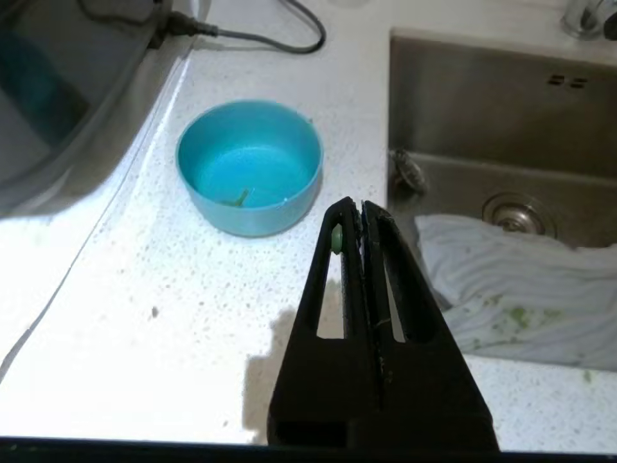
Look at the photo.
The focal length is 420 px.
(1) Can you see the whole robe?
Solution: no
(2) I'd like the distance from the camera to the surface at 495,249. (Unit: mm) Number only.
Solution: 563
(3) Where in the image do you see a bowl, and how far from the camera (in mm)?
Solution: 250,166, 360 millimetres
